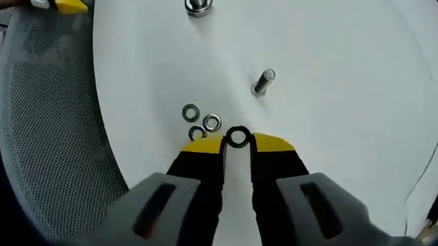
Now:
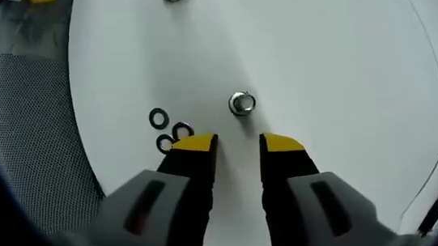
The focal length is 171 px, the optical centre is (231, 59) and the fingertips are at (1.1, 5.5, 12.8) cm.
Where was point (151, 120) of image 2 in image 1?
[184, 114]
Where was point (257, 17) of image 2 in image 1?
[265, 30]
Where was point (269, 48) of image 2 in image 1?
[275, 55]
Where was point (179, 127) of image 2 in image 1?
[209, 119]
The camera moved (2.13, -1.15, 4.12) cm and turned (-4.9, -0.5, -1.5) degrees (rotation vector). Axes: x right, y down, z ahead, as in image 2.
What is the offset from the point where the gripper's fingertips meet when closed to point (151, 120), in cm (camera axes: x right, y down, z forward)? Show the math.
Same point in image 1: (184, 114)
Lens distortion: too large to triangulate
Depth ≈ 13.6 cm
Right of the camera ≈ -7.3 cm
Down from the camera ≈ 5.5 cm
From the fingertips = (right, down, depth) - fingertips = (-7.3, 5.5, 13.6) - (1.1, 5.5, 12.8) = (-8.4, 0.0, 0.8) cm
Between the fingers? no
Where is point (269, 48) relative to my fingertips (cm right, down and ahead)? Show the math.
Same point in image 1: (275, 55)
Lens distortion: too large to triangulate
Depth ≈ 15.3 cm
Right of the camera = (x - centre x) · depth / focal length = (269 - 231) · 15.3 / 171 = 3.4 cm
Down from the camera = (y - centre y) · depth / focal length = (48 - 59) · 15.3 / 171 = -1.0 cm
From the fingertips = (right, down, depth) - fingertips = (3.4, -1.0, 15.3) - (1.1, 5.5, 12.8) = (2.3, -6.5, 2.5) cm
Between the fingers? no
